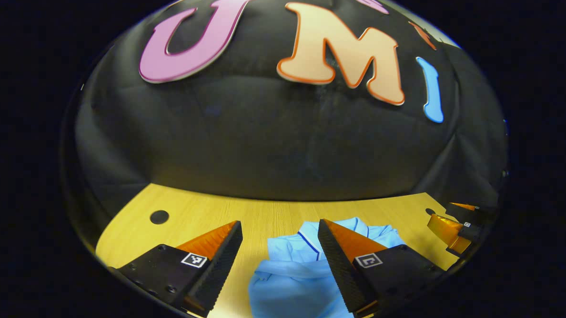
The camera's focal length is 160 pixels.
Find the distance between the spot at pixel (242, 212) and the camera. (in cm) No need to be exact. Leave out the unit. 32
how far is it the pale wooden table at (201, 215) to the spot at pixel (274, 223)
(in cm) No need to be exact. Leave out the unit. 17
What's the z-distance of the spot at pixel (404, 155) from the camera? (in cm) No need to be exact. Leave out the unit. 34
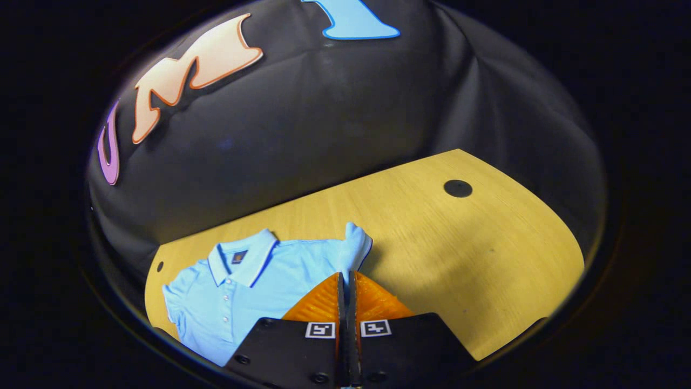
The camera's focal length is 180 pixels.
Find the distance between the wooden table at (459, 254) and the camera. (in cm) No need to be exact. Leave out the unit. 17
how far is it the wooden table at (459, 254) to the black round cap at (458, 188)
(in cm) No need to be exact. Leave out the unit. 15
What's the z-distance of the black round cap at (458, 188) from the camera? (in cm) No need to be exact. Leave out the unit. 27
